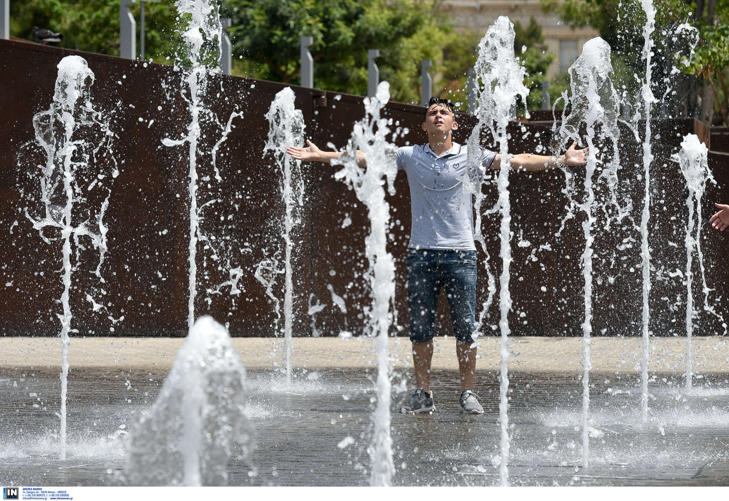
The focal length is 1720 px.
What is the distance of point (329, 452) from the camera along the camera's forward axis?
7.32 m

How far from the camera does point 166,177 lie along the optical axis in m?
15.3

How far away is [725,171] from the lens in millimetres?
16796

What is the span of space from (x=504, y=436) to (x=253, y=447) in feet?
4.96

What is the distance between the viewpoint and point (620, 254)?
16.1 m

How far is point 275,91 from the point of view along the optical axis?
15786 mm

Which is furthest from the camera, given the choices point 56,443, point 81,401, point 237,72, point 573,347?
point 237,72

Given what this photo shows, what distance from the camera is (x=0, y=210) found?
14932mm

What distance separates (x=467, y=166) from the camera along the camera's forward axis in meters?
8.68

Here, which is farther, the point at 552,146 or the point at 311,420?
the point at 552,146

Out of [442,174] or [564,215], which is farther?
[564,215]

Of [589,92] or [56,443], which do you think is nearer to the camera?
[56,443]

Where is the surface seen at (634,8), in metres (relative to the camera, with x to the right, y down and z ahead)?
(2.99, -2.68, 19.00)

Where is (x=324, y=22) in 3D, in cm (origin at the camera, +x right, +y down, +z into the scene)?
(-126, -718, 5432)

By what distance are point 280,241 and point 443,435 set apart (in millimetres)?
8071

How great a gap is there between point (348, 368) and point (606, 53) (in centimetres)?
336

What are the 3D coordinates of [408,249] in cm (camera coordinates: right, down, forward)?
(23, -1, 888)

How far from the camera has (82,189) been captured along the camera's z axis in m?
15.0

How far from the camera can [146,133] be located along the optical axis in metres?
15.2

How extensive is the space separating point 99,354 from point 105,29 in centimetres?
3748

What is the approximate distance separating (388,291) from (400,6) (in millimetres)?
56107

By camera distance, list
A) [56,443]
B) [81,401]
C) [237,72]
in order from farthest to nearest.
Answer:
[237,72] > [81,401] > [56,443]

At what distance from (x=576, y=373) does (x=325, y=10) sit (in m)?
42.1
